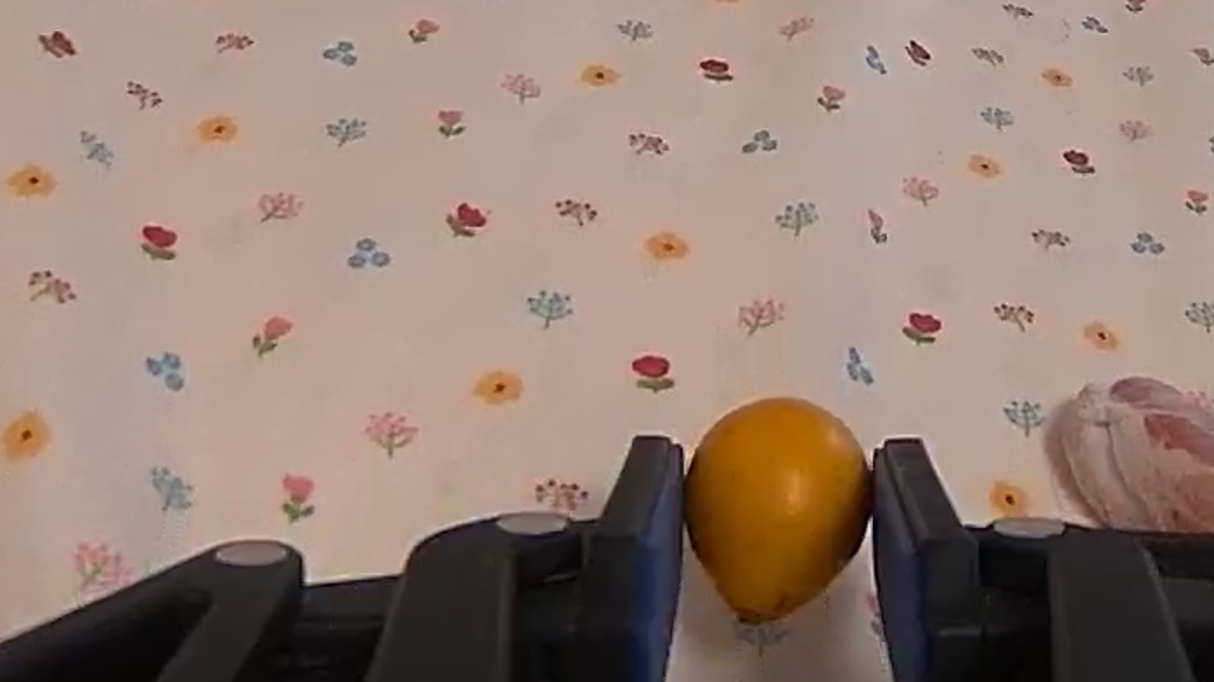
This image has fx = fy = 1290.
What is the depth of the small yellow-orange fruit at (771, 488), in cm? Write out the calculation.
Actual size ≈ 2.5 cm
Opposite edges: (733, 410), (823, 591)
Size in pixels = √((823 − 733)² + (591 − 410)²) = 202 px
Depth = focal length × actual size ÷ size in pixels = 1290 × 2.5 ÷ 202 = 16.0 cm
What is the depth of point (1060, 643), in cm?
8.3
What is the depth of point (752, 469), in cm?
14.8
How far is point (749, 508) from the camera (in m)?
0.15
